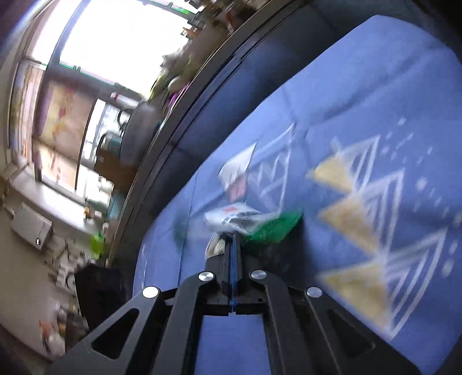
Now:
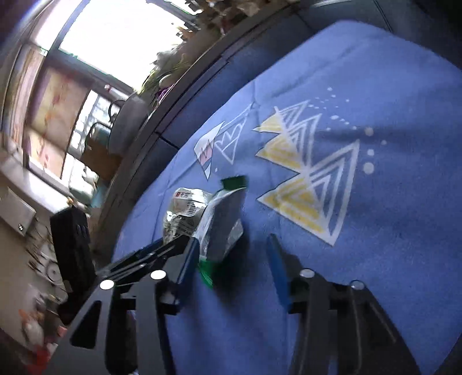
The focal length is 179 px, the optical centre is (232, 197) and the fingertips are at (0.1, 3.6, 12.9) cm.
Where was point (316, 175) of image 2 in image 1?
[394, 266]
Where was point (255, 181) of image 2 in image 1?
[313, 249]
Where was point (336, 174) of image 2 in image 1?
[415, 270]
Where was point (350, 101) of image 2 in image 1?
[436, 154]
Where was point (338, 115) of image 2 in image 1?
[426, 179]
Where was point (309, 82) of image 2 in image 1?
[370, 105]
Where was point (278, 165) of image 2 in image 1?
[346, 242]
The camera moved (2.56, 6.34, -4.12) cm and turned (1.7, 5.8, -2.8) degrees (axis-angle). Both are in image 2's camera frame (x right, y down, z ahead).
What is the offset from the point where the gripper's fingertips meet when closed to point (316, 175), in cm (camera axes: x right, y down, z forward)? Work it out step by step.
Match in image 1: (394, 266)
Lens distortion: too large to triangulate
Estimated depth ~ 12.5 cm
Right of the camera ~ 6.5 cm
Down from the camera ~ -1.7 cm
From the fingertips = (right, down, depth) - fingertips = (6.5, -1.7, 12.5) - (0.1, 3.6, 12.9) = (6.4, -5.3, -0.4) cm
Would closing now pinch that exact spot? no
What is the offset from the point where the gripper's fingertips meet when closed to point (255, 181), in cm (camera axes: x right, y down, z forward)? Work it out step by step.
Match in image 1: (313, 249)
Lens distortion: noticeable, but triangulation still works here
Corrected for the turn = (313, 249) rotated by (-1.7, -5.8, 2.8) degrees = (290, 256)
Shift in y = 256 - 181 = 75 px
Pixels from centre = 256 - 197 = 59 px
Depth = (focal length * move down - pixels from centre * move ahead) / shift = (179 * 6.34 - 59 * (-4.12)) / 75 = (1134.86 - (-243.08)) / 75 = 1377.94 / 75 = 18.4 cm
Right of the camera = (x - centre x) * depth / focal length = (255 - 232) * 18.4 / 179 = 2.4 cm
Down from the camera = (y - centre y) * depth / focal length = (181 - 197) * 18.4 / 179 = -1.6 cm
From the fingertips = (right, down, depth) - fingertips = (2.4, -1.6, 18.4) - (0.1, 3.6, 12.9) = (2.3, -5.2, 5.5) cm
Would closing now pinch that exact spot? no
